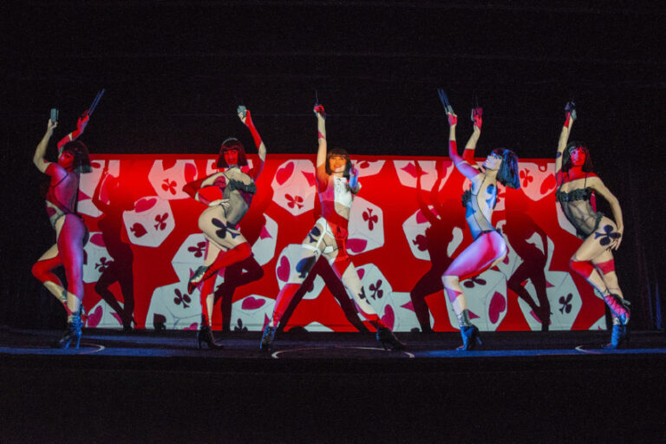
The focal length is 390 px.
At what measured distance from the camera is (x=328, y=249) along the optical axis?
3279 mm

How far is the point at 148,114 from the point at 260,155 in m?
2.38

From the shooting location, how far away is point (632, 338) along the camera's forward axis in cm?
416

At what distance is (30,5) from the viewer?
12.2ft

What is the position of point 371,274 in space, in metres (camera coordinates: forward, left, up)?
(5.10, -0.50, -0.69)

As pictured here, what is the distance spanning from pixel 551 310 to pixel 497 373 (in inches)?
141

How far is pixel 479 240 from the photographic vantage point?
3.24 m

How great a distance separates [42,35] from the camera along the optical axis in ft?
13.0

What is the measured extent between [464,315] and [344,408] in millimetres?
1470

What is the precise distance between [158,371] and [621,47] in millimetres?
5119

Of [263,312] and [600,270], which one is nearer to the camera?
[600,270]

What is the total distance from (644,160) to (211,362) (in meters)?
6.30

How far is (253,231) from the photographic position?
5.16m

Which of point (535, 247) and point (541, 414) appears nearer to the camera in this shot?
point (541, 414)

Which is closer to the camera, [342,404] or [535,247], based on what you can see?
[342,404]

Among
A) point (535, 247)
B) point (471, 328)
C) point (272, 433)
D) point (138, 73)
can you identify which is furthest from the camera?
point (535, 247)

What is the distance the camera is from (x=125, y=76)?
446 cm

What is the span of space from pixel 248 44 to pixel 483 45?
2444 millimetres

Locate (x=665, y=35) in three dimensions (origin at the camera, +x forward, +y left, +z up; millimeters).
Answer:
(3967, -3380, 1899)

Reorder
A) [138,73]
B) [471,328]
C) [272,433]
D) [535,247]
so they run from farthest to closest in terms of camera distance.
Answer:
[535,247], [138,73], [471,328], [272,433]

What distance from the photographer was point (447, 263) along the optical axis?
5.14 meters

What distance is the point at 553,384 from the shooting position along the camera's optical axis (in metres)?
2.15

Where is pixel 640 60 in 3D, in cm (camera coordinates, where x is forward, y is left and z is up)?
(416, -328, 173)
